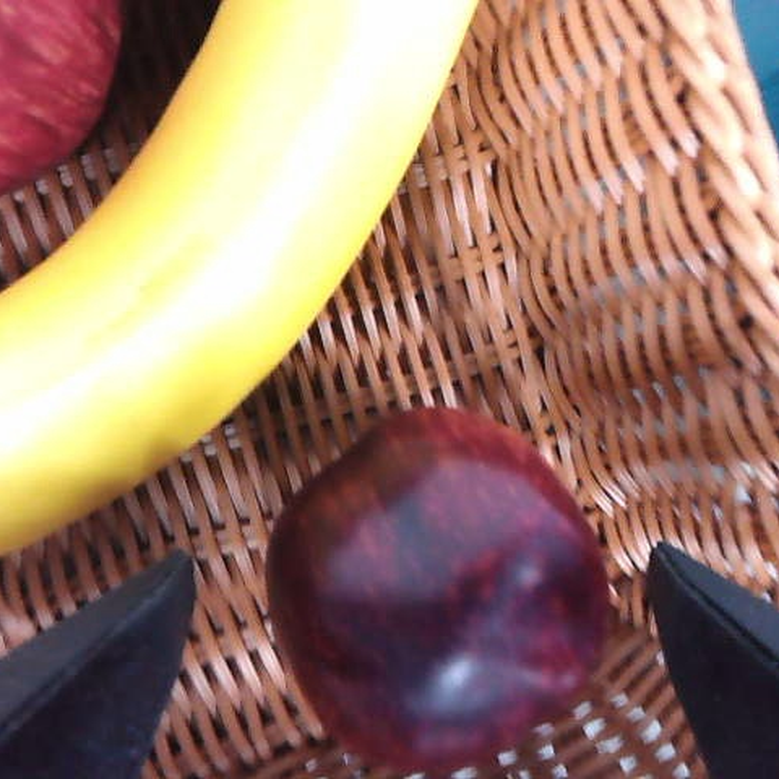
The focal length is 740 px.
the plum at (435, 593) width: 2 inches.
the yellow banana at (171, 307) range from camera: 5 inches.
